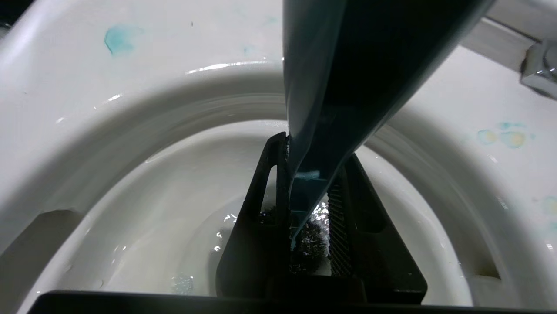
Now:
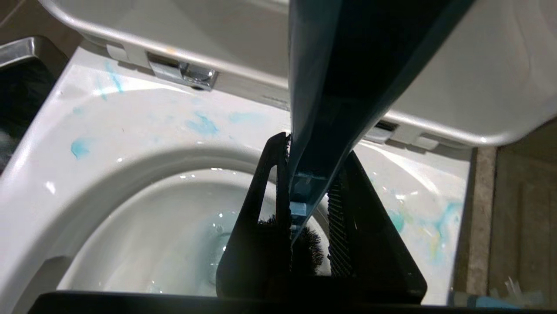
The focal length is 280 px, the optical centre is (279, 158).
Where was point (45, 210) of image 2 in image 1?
[50, 133]
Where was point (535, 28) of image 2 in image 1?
out of view
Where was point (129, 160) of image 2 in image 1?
[196, 76]
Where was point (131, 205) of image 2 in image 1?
[179, 152]
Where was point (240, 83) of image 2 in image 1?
out of view
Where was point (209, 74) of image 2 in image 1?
out of view
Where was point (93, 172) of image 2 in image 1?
[136, 85]
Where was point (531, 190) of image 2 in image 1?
out of view
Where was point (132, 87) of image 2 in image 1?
out of view
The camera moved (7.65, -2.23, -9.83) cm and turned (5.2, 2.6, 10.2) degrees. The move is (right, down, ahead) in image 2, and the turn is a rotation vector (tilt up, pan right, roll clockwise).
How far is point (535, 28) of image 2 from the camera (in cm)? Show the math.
In image 1: out of view, so can't triangulate
Depth: about 12.9 cm
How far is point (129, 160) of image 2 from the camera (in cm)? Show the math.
In image 1: (196, 76)
Lens distortion: small
Without the rotation = (196, 76) rotated by (-5.2, -2.6, -10.2) degrees = (173, 119)
Parallax in x = 173 - 129 = 44 px
Pixels from centre = 173 - 279 = -106 px
Depth = (focal length * move right - pixels from centre * move ahead) / parallax = (280 * 7.65 - (-106) * (-9.83)) / 44 = (2142 - 1041.98) / 44 = 1100.02 / 44 = 25.0 cm
